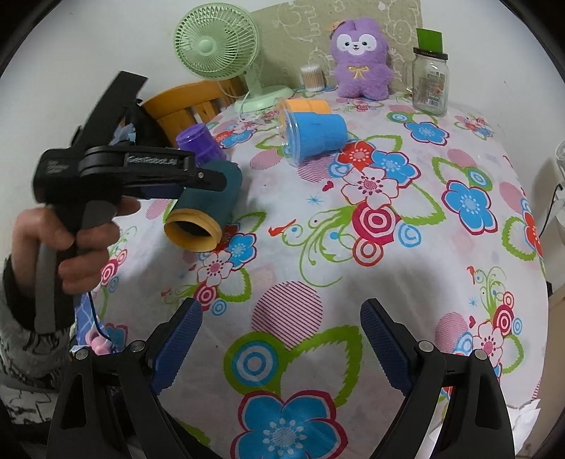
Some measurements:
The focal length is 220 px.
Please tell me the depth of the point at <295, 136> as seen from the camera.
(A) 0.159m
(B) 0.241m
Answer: (B) 0.241m
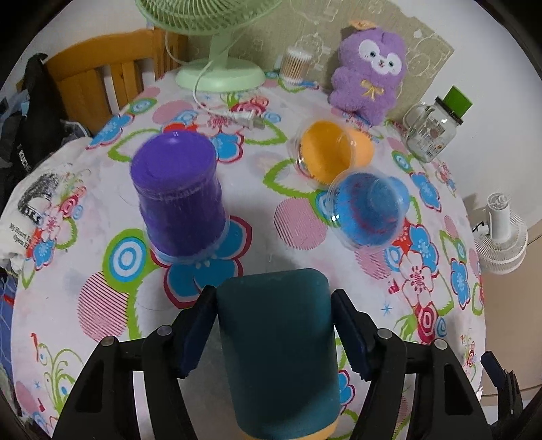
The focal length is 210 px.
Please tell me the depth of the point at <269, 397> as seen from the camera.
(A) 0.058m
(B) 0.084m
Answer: (B) 0.084m
